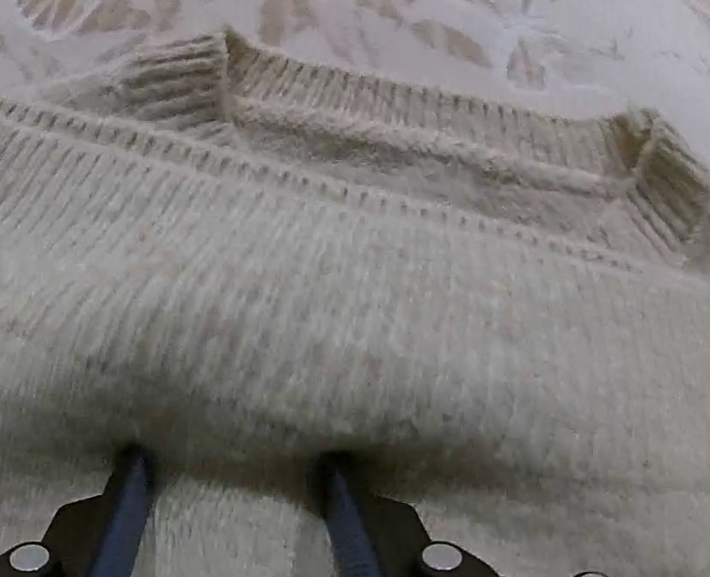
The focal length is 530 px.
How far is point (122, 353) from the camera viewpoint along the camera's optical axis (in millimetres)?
96

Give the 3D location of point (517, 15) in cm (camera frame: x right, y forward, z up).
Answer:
(6.5, 17.3, 10.0)

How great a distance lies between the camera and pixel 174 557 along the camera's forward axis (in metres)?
0.096

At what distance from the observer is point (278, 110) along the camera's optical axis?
14.3cm

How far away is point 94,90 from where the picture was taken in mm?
131

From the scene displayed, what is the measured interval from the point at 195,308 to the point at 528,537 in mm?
90

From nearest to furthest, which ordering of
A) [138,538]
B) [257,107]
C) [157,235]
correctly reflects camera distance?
[138,538] → [157,235] → [257,107]

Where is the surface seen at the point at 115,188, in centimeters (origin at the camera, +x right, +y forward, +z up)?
(-5.8, 12.0, 2.6)

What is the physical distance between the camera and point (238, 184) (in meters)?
0.128

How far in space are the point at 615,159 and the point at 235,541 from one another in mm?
153

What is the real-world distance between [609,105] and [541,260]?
73mm

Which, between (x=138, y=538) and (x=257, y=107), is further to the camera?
(x=257, y=107)

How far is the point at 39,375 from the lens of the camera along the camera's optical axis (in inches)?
3.64

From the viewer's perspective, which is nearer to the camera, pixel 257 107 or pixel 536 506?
pixel 536 506

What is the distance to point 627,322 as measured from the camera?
0.128 metres

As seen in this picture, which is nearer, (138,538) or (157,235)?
(138,538)

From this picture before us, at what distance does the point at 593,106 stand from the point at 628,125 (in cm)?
1.4

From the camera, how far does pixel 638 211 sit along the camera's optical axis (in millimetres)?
148

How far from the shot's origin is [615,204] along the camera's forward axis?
147 mm

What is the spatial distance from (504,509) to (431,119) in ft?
0.344

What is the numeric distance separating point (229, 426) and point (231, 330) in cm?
1.9

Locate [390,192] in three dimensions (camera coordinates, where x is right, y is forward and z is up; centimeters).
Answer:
(1.0, 13.8, 2.5)

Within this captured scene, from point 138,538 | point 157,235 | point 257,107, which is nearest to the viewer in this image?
point 138,538
